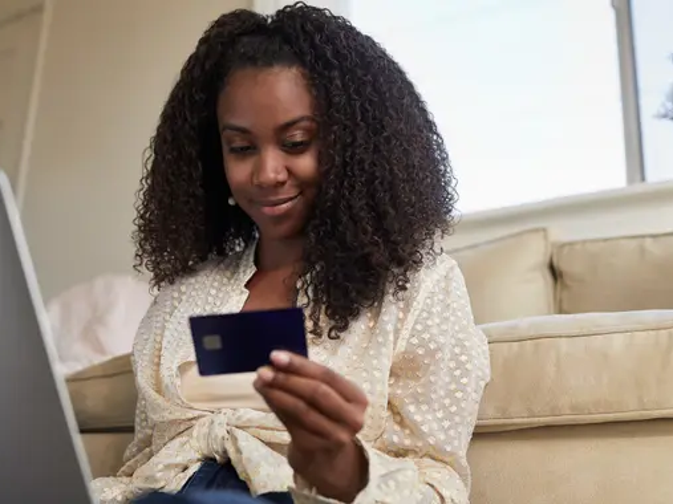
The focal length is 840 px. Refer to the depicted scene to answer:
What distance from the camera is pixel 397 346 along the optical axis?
935 mm

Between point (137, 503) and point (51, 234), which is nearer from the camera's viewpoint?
point (137, 503)

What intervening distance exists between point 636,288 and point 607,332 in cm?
40

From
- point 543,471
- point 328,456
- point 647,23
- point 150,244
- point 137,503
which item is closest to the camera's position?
point 137,503

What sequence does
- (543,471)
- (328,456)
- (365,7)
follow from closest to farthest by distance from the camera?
1. (328,456)
2. (543,471)
3. (365,7)

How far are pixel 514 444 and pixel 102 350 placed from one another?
1.27m

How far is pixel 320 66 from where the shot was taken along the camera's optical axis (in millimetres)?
1059

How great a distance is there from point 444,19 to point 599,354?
144 cm

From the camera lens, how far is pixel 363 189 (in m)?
1.02

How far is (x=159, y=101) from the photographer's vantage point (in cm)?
256

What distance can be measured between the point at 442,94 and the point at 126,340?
1.02m

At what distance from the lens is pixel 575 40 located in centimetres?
201

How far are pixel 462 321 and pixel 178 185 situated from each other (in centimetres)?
48

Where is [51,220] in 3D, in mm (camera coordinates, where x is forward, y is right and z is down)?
(2743, -944, -103)

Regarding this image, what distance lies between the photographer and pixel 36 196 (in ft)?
9.18

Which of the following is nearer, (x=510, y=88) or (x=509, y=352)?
(x=509, y=352)

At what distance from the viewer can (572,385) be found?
99cm

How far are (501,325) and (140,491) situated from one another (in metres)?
0.50

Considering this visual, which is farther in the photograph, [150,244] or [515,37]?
[515,37]

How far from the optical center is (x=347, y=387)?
0.65 meters

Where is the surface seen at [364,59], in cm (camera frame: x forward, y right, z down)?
(110, 4, -25)

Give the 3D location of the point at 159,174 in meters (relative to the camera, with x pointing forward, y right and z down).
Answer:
(1.23, -0.26, -0.11)

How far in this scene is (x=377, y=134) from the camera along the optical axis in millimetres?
1061
